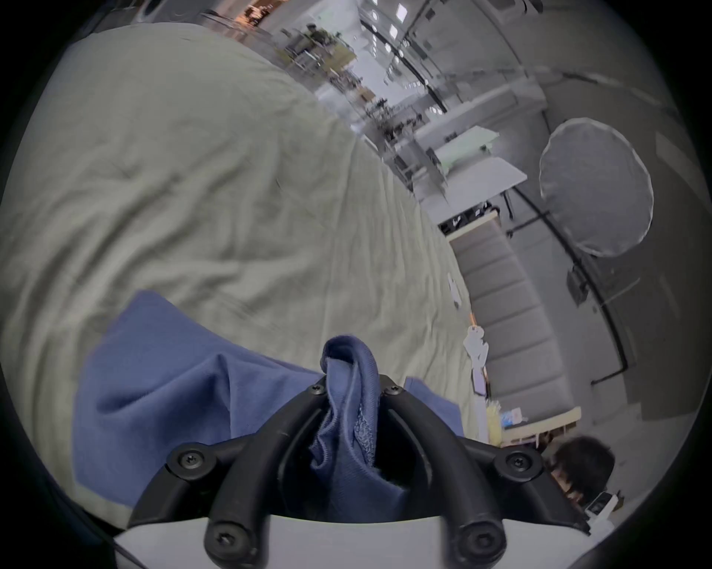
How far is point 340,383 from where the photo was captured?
0.093m

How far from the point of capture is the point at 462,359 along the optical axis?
0.547 m

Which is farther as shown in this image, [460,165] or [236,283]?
[460,165]

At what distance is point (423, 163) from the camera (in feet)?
9.498

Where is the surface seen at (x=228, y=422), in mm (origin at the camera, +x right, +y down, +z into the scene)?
(-79, 85, 97)

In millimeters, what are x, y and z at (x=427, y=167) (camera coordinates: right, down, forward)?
(1134, -1891, 2942)

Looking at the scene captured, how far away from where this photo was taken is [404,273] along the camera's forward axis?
437 mm

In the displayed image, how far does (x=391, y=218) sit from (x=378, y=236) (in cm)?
15.3

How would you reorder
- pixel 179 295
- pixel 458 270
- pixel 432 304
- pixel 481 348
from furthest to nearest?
pixel 458 270
pixel 481 348
pixel 432 304
pixel 179 295

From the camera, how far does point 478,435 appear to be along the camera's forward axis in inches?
17.59

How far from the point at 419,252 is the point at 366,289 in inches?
14.35

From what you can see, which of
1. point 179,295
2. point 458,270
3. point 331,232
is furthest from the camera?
point 458,270

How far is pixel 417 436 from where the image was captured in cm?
6.0

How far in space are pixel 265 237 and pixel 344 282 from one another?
0.114 m

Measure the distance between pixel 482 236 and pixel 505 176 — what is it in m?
2.169

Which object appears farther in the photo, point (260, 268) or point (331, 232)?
point (331, 232)

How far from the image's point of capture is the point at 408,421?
6.9 centimetres

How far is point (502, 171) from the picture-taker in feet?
7.649

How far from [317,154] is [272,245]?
28.2cm

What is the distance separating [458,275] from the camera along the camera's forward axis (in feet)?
3.205

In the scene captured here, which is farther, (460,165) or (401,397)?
(460,165)

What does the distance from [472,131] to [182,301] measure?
520.8 cm

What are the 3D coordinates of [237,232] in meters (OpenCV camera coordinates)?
(-0.111, -0.049, 0.173)
